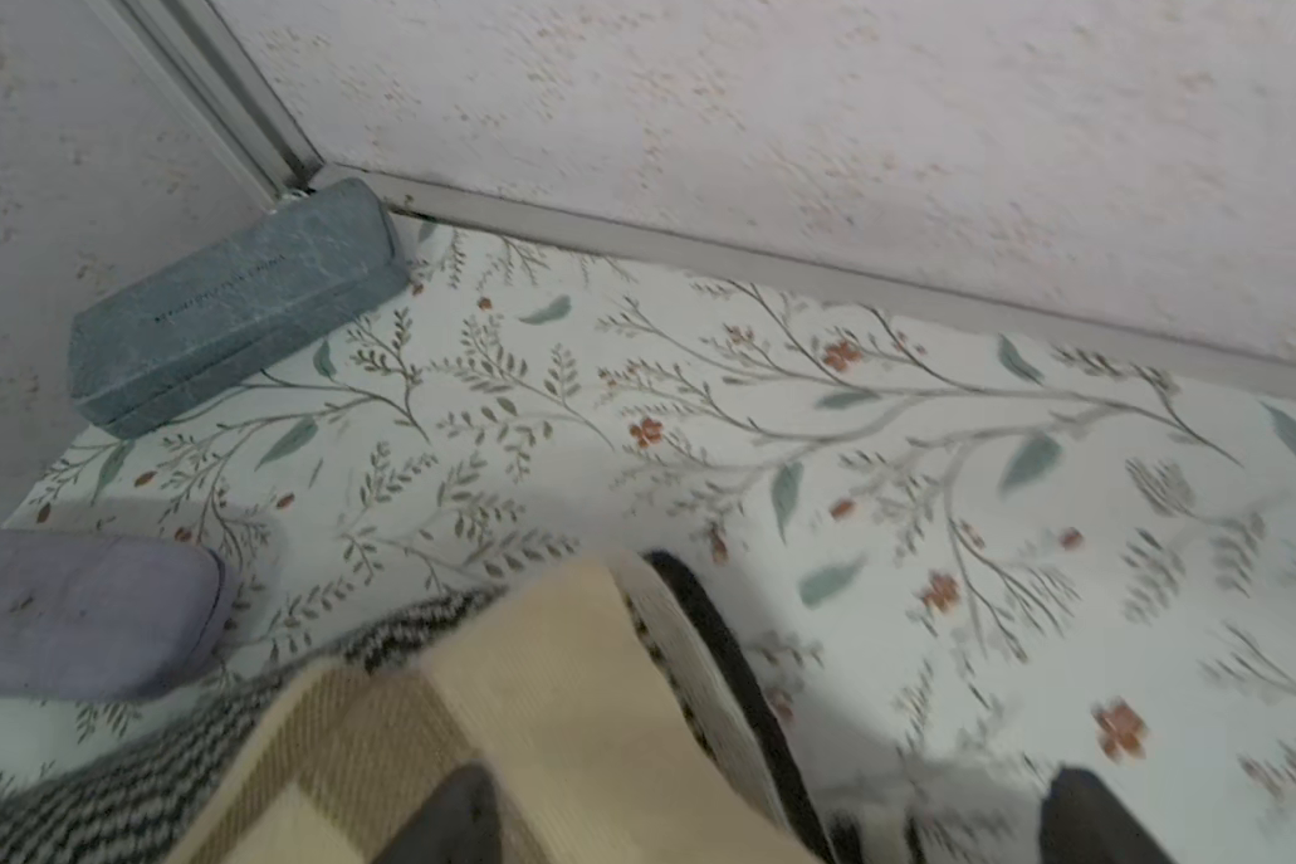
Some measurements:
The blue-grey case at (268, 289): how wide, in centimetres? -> 6.9 cm
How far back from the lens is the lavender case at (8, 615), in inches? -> The depth is 13.4 in.
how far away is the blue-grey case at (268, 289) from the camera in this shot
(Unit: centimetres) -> I'd estimate 43.5 cm.
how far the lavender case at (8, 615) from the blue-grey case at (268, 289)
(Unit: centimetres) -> Looks like 16.7 cm.
